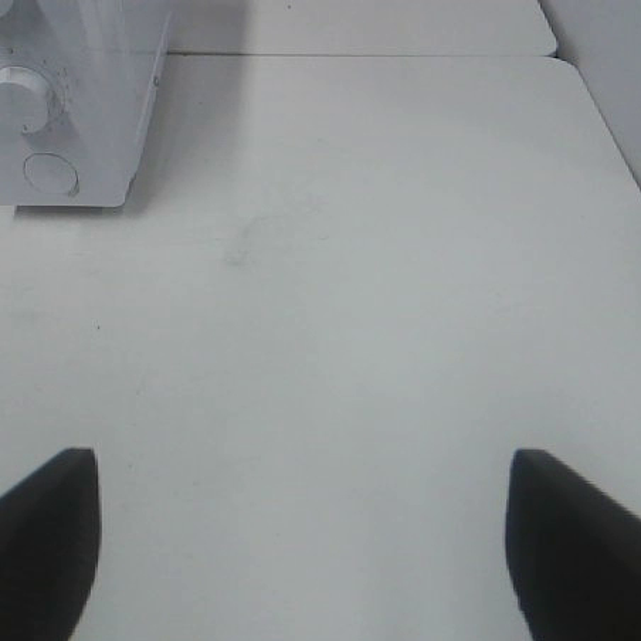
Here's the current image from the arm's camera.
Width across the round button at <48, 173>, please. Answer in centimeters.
3.5 centimeters

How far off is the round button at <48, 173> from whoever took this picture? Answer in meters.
0.491 meters

